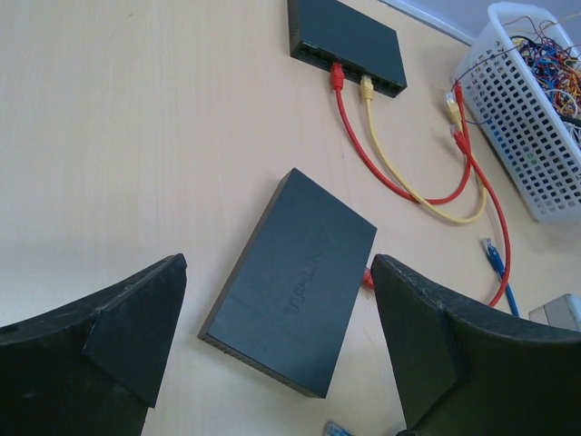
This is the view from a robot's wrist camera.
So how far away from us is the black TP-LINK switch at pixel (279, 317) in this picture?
Looks like 25.4 cm.
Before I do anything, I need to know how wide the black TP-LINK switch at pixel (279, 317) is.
Just about 9.8 cm.
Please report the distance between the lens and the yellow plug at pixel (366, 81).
It's roughly 42.1 cm from the lens.
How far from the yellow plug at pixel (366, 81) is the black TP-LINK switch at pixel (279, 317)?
The distance is about 30.5 cm.
